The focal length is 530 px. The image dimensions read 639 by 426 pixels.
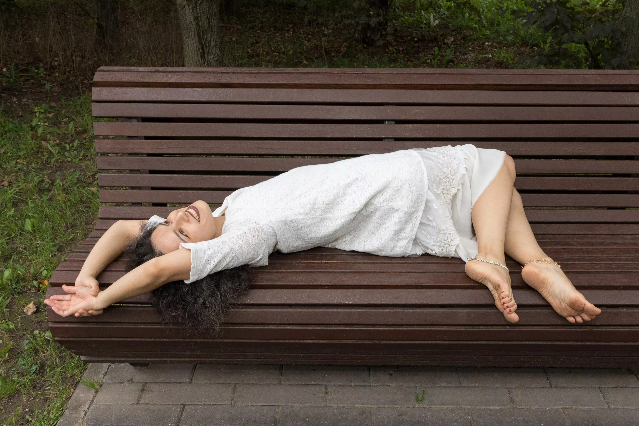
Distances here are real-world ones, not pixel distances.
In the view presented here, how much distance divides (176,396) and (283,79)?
178cm

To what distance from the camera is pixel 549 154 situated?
3.07 m

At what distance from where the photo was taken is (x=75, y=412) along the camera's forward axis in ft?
8.23

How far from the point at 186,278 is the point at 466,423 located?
4.67 feet

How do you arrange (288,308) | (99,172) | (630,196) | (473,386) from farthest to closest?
(99,172), (630,196), (473,386), (288,308)

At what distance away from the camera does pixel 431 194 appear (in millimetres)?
2555

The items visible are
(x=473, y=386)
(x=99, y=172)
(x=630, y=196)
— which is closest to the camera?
(x=473, y=386)

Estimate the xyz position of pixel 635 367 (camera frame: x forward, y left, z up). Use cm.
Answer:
(258, -154, -76)

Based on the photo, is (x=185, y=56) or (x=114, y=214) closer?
(x=114, y=214)

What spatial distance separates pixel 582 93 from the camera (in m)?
3.04

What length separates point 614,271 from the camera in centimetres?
237

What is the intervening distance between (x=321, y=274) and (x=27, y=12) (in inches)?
262

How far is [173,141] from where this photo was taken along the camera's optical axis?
9.98 feet

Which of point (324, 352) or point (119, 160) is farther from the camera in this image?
point (119, 160)

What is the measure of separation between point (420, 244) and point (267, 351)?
0.90 metres

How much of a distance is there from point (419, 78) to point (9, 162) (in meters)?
3.58

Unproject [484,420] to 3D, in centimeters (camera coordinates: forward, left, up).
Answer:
(243, -76, -95)

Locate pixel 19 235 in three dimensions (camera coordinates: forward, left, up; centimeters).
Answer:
(376, 214, -16)

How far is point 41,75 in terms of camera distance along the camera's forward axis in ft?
19.5

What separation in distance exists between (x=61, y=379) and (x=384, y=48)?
5675mm

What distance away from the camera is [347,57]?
6559 millimetres

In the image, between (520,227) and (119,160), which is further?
(119,160)

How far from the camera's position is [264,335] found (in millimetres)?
2234
